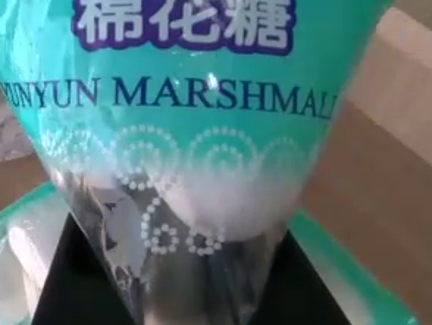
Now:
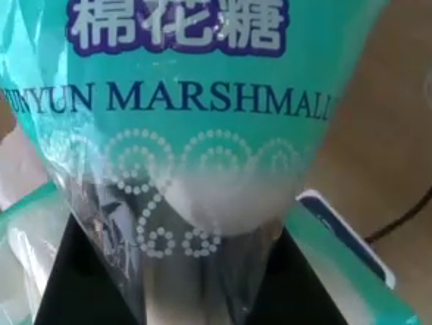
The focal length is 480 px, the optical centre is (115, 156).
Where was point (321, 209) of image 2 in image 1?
hidden
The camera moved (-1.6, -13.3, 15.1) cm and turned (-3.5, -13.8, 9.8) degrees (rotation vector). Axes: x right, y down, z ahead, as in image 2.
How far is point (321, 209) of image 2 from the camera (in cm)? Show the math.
Match in image 1: hidden, so can't triangulate
Estimated depth: about 39.0 cm
